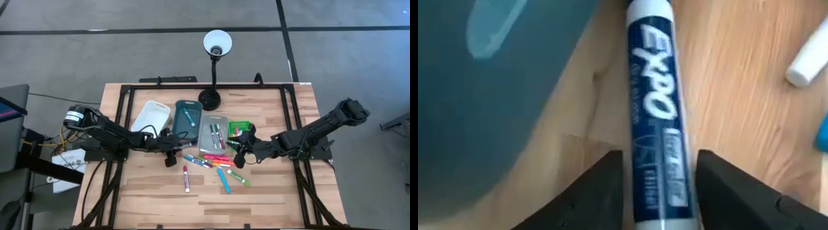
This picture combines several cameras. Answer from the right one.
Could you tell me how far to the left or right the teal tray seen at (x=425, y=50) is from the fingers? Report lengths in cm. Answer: 4.8 to the left
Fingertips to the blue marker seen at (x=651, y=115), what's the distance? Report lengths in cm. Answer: 1.9
